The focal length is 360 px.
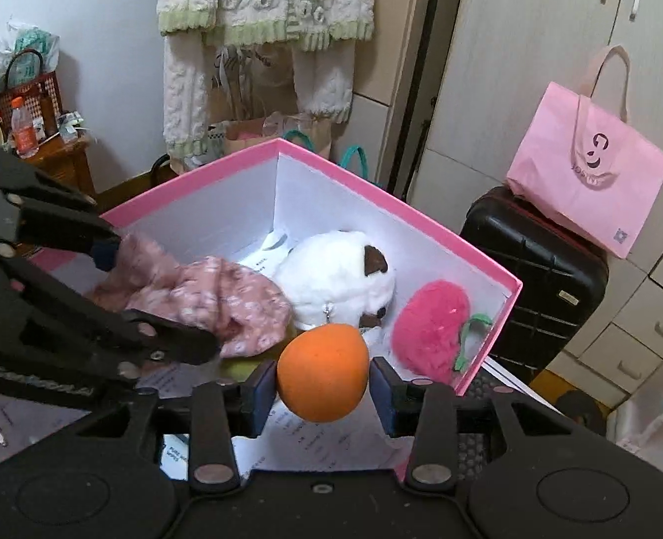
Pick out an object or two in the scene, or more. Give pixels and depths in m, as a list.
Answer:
- cloth [208,297]: 0.160 m
- white plush [341,277]: 0.225 m
- pink tote [588,188]: 0.599 m
- orange ball [322,371]: 0.133 m
- black suitcase [539,258]: 0.663 m
- red strawberry plush [430,322]: 0.211 m

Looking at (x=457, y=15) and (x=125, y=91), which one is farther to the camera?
(x=125, y=91)

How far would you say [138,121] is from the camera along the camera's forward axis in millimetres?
1219

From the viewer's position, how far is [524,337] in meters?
0.76

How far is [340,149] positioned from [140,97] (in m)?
0.80

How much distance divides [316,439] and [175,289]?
0.13 metres

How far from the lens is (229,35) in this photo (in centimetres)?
67.6

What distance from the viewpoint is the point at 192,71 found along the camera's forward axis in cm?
72.9

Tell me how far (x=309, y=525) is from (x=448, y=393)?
6.2cm

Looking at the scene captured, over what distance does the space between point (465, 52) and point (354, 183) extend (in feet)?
2.38

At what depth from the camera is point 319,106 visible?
1057mm

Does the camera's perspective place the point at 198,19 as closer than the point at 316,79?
Yes

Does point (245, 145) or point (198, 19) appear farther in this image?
point (245, 145)

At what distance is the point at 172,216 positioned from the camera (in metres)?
0.23

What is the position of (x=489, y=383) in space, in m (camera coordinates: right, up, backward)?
(0.131, -0.092, -0.274)

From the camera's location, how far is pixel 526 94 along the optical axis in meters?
0.69

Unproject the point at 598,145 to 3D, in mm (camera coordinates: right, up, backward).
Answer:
(542, 258, -572)

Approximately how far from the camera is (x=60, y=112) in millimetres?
861
